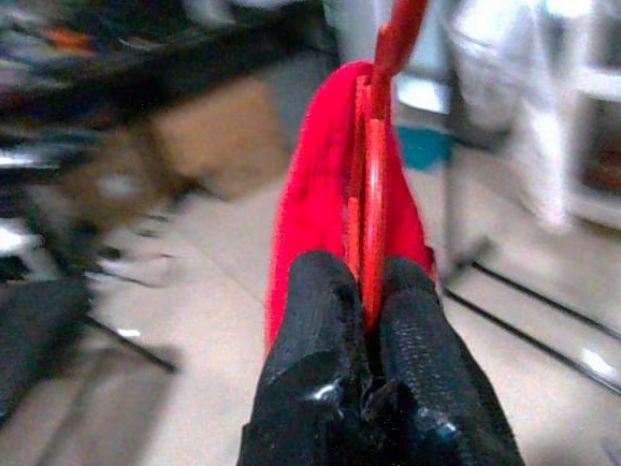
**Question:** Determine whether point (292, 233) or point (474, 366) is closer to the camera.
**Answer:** Point (474, 366).

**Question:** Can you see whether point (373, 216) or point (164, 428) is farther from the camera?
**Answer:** Point (164, 428) is the more distant one.

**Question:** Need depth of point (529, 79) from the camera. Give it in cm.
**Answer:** Close to 68.8 centimeters.

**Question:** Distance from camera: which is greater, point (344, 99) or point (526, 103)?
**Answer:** Point (526, 103) is further away.

